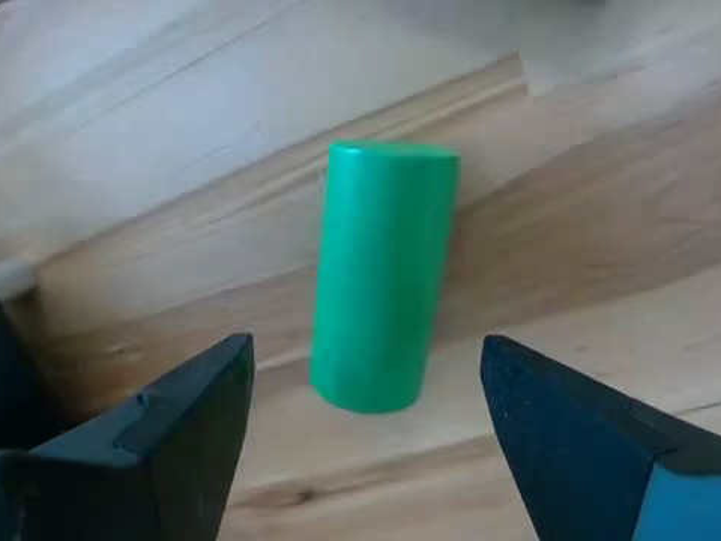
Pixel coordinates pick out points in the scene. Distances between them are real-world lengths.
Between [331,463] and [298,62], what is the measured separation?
0.121 m

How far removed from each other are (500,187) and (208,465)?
9.4cm

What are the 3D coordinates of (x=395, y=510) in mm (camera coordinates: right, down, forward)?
(12, 80, 162)

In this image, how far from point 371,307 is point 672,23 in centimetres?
9.2

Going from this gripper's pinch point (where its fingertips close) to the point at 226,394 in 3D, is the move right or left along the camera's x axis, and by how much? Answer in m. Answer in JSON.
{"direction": "left", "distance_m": 0.027}

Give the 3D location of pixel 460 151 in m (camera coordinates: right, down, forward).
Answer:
(0.025, -0.030, 0.124)

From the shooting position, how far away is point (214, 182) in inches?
5.21

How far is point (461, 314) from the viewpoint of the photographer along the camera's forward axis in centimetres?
13.8

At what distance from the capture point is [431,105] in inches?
4.79

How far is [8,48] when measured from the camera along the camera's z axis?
125 millimetres

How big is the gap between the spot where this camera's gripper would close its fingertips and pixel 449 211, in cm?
3.8

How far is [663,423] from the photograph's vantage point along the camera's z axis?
0.070 m

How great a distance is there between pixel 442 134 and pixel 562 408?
0.073 meters

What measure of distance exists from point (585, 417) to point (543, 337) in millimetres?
67

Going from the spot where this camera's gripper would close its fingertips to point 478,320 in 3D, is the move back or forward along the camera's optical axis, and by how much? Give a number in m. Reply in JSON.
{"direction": "forward", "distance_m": 0.029}

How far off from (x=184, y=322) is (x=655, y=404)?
5.51 inches

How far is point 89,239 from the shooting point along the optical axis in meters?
0.141

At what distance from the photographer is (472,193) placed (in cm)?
12.8

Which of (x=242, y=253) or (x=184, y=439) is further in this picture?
(x=242, y=253)

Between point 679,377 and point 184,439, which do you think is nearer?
point 184,439

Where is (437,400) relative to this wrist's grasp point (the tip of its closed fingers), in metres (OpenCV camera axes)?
(0.019, 0.019, 0.038)

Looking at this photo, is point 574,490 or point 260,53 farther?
point 260,53

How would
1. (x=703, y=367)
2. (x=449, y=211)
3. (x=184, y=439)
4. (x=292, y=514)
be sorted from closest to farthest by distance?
1. (x=184, y=439)
2. (x=449, y=211)
3. (x=703, y=367)
4. (x=292, y=514)

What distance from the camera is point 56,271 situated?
145 mm

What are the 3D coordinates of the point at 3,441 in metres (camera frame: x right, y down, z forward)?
(-0.105, 0.050, 0.135)

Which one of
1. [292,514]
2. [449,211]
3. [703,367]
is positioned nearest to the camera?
[449,211]

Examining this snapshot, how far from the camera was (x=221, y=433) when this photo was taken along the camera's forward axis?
3.21 inches
